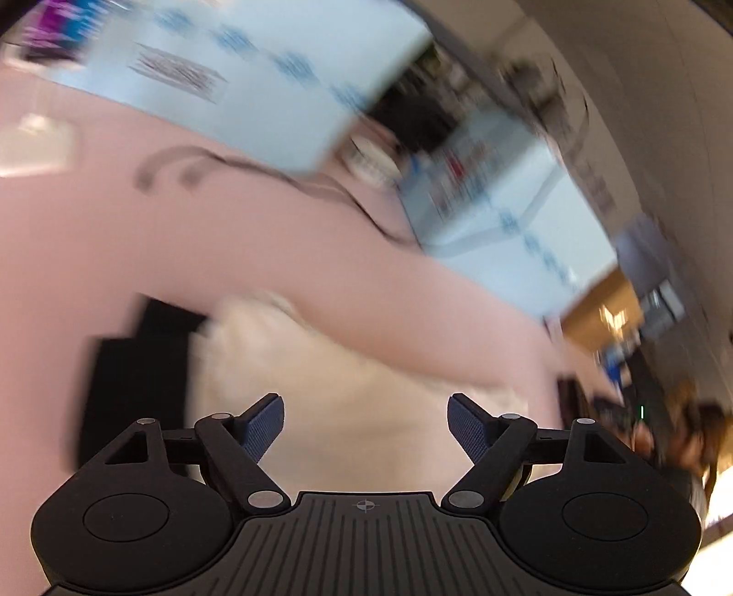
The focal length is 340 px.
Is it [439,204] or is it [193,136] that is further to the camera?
[439,204]

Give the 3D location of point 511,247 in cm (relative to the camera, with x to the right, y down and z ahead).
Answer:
(27.1, -13.2, 58.8)

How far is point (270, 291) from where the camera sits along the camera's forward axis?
299 millimetres

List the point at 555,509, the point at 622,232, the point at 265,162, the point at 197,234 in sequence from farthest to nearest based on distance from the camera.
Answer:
the point at 622,232, the point at 265,162, the point at 197,234, the point at 555,509

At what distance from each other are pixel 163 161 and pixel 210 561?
1.264 feet

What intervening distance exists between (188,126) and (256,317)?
30.1cm

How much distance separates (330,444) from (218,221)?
231 millimetres

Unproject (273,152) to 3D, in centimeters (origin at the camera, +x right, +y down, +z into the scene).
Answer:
(-12.5, -22.3, 41.2)

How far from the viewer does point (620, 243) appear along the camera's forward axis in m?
4.498

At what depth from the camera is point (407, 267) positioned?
50.2 centimetres

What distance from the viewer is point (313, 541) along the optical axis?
0.159 ft

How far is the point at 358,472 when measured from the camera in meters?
0.233

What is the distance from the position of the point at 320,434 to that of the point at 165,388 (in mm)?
113

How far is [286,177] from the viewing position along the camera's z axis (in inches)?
17.05

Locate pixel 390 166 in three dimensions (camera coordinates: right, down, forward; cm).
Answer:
(4.4, -28.0, 59.1)

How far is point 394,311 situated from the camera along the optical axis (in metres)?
0.410

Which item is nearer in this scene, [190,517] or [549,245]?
[190,517]

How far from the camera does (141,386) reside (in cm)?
17.4

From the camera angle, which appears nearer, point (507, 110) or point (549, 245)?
point (507, 110)

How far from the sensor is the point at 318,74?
0.335 m

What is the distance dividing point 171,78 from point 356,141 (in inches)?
13.90

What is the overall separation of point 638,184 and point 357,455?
223.90 inches

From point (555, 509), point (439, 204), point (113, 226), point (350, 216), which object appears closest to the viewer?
point (555, 509)
